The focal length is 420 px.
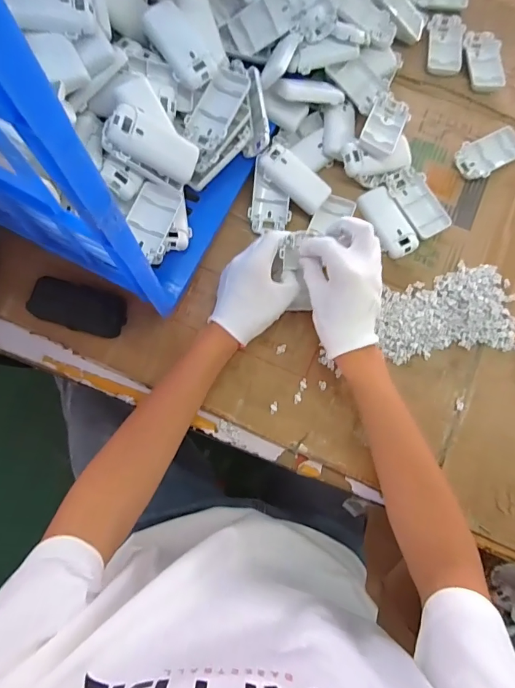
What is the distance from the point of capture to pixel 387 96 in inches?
21.04

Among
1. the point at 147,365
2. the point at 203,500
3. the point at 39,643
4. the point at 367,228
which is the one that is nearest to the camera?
the point at 39,643

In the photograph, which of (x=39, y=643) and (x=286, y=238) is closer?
(x=39, y=643)

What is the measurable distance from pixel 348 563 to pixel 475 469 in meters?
0.214

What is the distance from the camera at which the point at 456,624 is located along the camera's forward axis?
0.324m

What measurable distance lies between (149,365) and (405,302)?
0.319 meters

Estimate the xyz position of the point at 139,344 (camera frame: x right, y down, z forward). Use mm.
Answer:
(-141, 0, 501)

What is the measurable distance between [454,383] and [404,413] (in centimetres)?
13.0

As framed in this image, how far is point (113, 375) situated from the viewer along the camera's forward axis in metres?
0.493

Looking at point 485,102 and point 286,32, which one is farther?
point 485,102

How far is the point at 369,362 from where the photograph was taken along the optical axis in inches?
16.76

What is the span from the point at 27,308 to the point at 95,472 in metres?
0.216

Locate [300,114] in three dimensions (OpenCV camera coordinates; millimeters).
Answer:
(53, -287, 523)

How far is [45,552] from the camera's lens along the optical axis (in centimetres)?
35.2

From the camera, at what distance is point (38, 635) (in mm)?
282

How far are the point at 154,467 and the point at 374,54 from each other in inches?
22.30

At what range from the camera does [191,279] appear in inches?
20.16

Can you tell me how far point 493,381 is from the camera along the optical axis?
1.637ft

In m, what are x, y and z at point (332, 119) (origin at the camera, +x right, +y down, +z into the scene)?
(0.095, -0.287, 0.535)

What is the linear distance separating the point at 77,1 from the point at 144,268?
267 mm

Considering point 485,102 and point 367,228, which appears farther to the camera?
point 485,102

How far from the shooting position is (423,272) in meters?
0.523

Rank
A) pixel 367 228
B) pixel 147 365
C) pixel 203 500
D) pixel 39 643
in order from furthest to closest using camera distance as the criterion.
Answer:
pixel 203 500, pixel 147 365, pixel 367 228, pixel 39 643
